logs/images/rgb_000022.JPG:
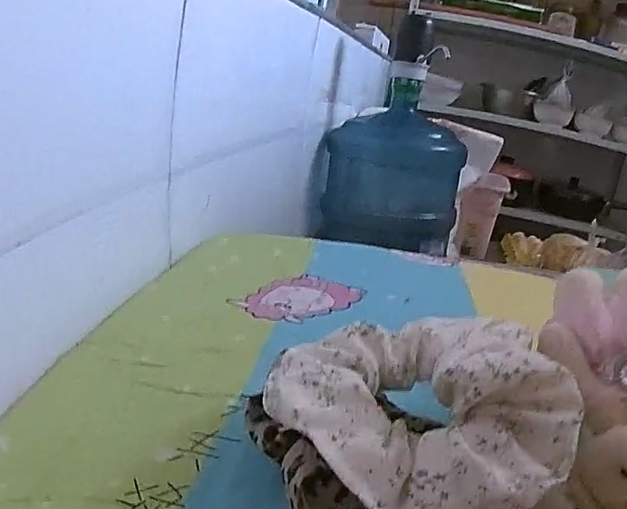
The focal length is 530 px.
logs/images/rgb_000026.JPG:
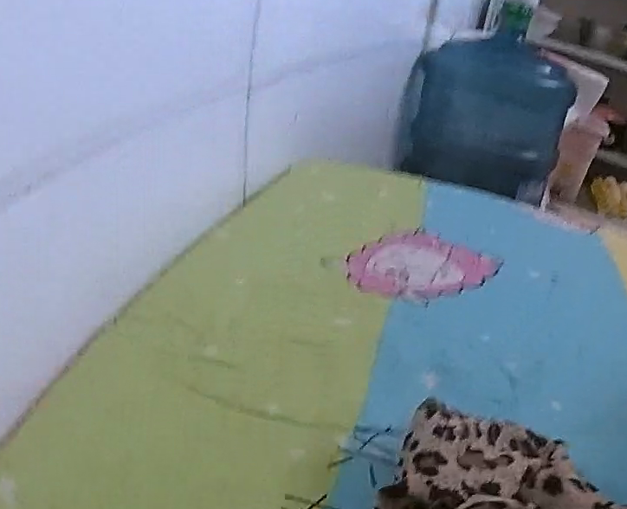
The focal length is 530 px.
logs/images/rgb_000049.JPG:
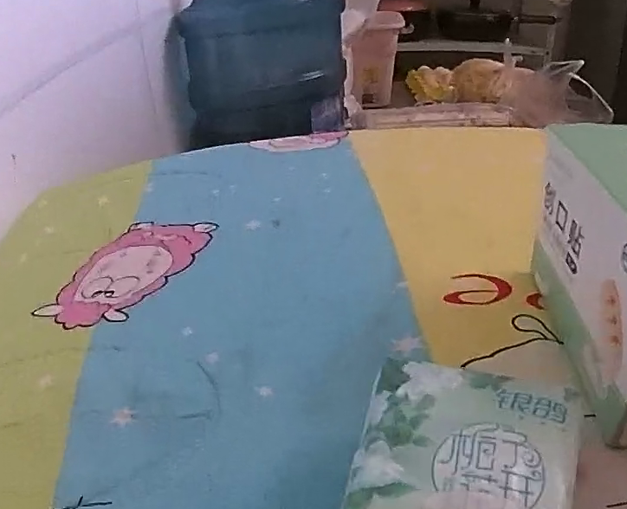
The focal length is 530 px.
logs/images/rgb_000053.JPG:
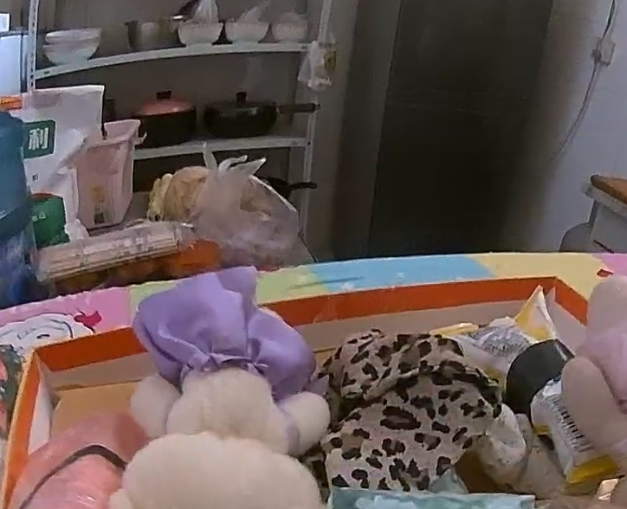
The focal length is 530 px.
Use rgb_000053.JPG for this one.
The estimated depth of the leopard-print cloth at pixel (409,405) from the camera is 0.165 m.
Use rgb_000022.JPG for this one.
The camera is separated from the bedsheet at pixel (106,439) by 0.216 m.
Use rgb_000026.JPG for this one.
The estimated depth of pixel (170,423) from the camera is 0.173 m.
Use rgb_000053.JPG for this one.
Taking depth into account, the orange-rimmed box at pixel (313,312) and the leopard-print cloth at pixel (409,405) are 0.110 m apart.
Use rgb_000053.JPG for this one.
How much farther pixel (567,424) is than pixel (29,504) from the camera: 0.042 m.
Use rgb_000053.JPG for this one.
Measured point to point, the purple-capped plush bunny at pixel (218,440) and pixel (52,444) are 0.066 m apart.
